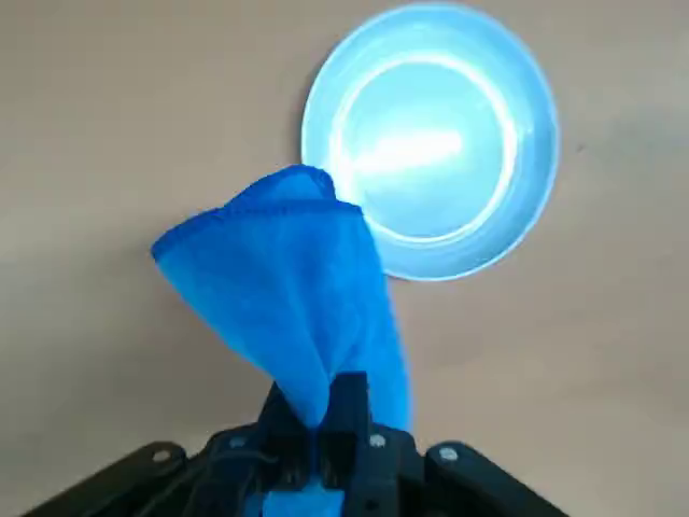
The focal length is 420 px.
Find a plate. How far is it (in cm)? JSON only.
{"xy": [431, 150], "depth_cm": 32.4}
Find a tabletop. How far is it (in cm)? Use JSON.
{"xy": [140, 97], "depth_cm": 28.5}
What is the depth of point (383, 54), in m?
0.302
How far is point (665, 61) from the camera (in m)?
0.356
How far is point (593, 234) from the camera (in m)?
0.366
